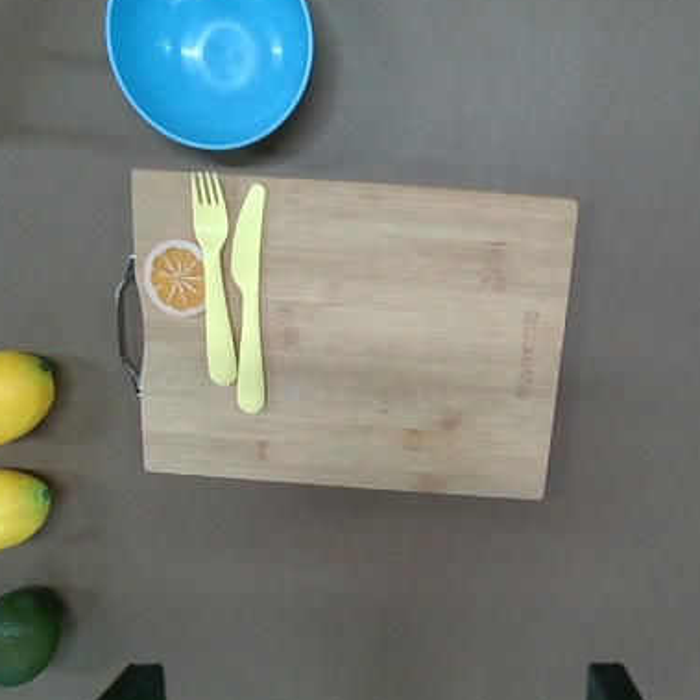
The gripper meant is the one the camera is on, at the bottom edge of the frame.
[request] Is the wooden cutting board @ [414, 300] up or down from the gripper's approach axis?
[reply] It's up.
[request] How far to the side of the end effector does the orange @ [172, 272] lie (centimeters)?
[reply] Around 17.7 cm left.
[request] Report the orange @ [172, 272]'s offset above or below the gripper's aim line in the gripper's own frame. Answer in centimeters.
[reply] Go 13.1 cm up.
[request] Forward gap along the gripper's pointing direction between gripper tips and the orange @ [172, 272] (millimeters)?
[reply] Something like 381 mm.
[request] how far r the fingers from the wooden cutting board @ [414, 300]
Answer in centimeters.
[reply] 40.7 cm away.
